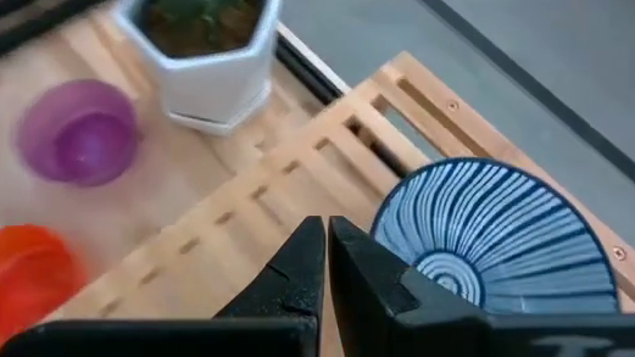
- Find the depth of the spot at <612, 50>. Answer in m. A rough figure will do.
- about 1.67 m
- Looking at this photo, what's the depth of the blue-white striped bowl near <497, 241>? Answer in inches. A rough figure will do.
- about 9 in
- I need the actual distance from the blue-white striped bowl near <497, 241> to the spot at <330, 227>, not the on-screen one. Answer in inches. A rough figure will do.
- about 6 in
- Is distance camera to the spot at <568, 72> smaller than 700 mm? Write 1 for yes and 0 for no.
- 0
